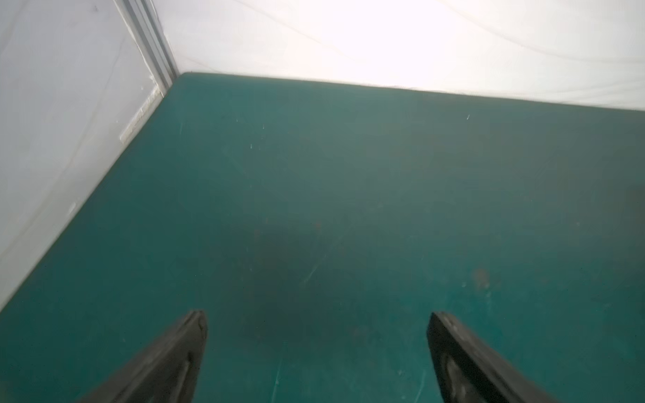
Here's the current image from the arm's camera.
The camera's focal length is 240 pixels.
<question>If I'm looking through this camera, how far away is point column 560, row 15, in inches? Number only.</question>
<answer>12.1</answer>
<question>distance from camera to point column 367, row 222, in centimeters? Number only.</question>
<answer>24.7</answer>
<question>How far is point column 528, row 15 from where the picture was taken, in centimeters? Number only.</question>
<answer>30.6</answer>
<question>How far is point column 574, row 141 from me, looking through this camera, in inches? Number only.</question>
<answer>13.0</answer>
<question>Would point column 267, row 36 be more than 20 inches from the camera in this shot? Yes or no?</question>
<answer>No.</answer>
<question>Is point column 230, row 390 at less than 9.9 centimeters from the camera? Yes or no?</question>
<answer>No.</answer>
